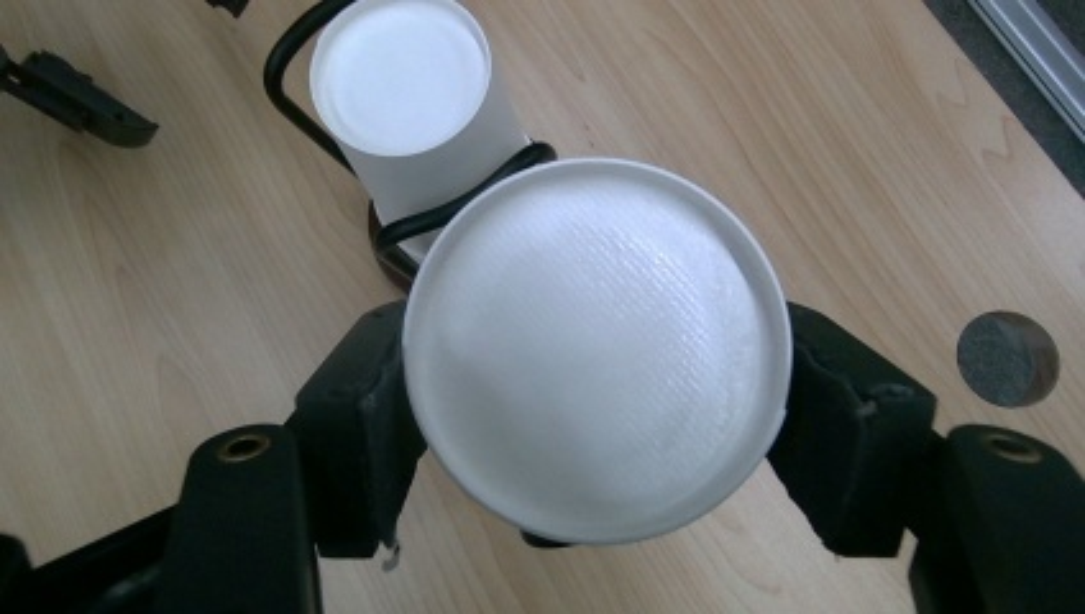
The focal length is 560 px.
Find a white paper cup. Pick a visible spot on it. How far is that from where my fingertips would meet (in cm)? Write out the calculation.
Where the fingertips would meet: pixel (585, 339), depth ≈ 11.2 cm
White paper cup: pixel (415, 111), depth ≈ 16.4 cm
Forward = object depth − fingertip depth = 16.4 − 11.2 = 5.2 cm
Right of the fingertips ≈ -4.6 cm
Down from the fingertips ≈ -6.4 cm
Distance = √(forward² + right² + down²) = √(5.2² + (-4.6)² + (-6.4)²) = 9.4 cm
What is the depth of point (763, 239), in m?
0.298
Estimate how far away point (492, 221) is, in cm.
8.5
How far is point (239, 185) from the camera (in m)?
0.318
